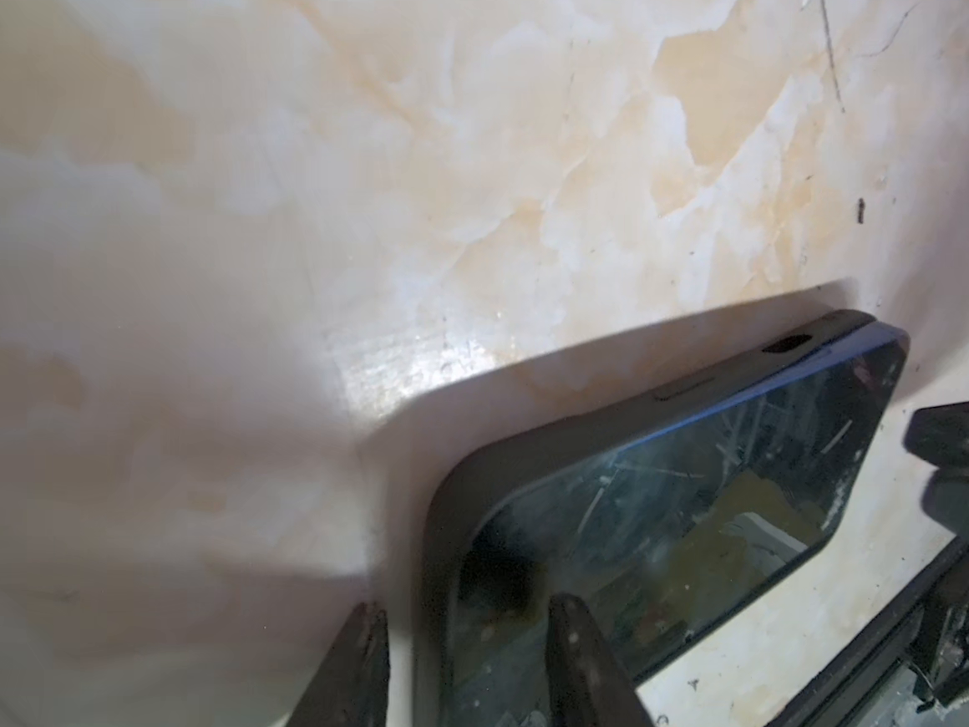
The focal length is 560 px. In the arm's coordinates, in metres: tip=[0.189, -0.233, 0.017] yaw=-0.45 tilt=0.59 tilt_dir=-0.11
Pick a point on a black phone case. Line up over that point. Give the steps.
Black phone case: pixel (431, 623)
Spot straight below the gripper: (458, 643)
Offset right in the image ~ -0.004 m
Offset up in the image ~ 0.004 m
Image right, in the arm's axes = (cos(yaw), sin(yaw)) = (cos(-0.45), sin(-0.45)) = (0.900, -0.435)
Image up, in the arm's axes = (-sin(yaw), cos(yaw)) = (0.435, 0.900)
Move = offset right * image right + offset up * image up = -0.004 * (0.900, -0.435) + 0.004 * (0.435, 0.900) = (-0.002, 0.005) m
New position = tip + move = (0.189, -0.233) + (-0.002, 0.005) = (0.187, -0.228) m
Distance to move = sqrt((-0.002)**2 + 0.005**2) = 0.005 m
Lined up to begin with (within 0.02 m)? 0.005 < 0.02, so yes
